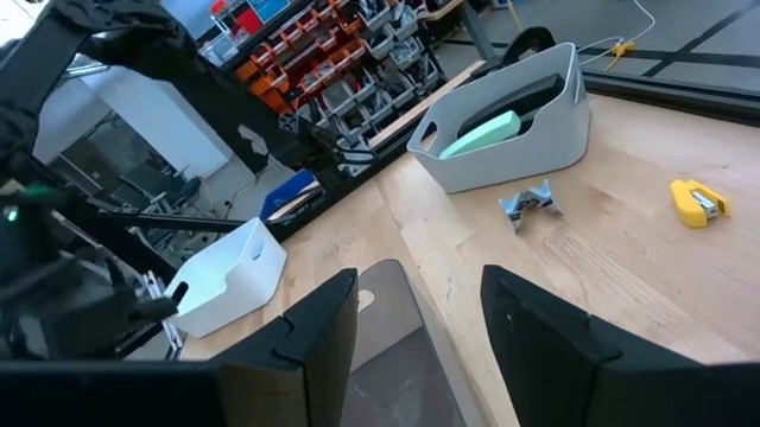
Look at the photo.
can u tell if the stapler near 701,203 is left or right of gripper
Answer:
Right
Along the gripper's axis, how far is the stapler near 701,203 ahead of the jaws? No need to be exact. Write numbers in words.
Answer:
Seventeen centimetres
